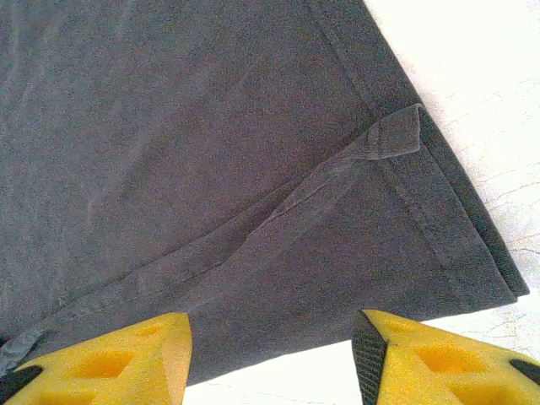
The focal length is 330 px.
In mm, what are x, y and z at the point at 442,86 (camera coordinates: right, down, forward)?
(81, -54, 151)

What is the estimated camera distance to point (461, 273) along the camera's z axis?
0.166 m

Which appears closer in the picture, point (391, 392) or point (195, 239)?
point (391, 392)

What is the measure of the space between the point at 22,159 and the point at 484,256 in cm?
33.1

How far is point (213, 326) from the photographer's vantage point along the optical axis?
0.761 ft

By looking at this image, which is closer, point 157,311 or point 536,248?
point 536,248

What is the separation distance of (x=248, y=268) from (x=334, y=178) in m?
0.078

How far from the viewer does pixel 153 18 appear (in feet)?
0.647

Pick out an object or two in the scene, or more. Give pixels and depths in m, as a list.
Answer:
- t-shirt (211, 126): 0.199 m

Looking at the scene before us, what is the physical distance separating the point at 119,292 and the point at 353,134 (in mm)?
211

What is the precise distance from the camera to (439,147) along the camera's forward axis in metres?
0.157

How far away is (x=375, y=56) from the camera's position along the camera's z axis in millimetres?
159

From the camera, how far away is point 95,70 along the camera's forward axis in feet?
0.727

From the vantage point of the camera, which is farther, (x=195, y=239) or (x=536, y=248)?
(x=195, y=239)

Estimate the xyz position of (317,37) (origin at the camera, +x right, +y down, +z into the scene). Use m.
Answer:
(0.026, -0.084, 0.166)

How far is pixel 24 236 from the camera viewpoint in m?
0.290

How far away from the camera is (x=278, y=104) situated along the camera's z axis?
18.1 cm

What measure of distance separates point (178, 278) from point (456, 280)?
0.568 feet
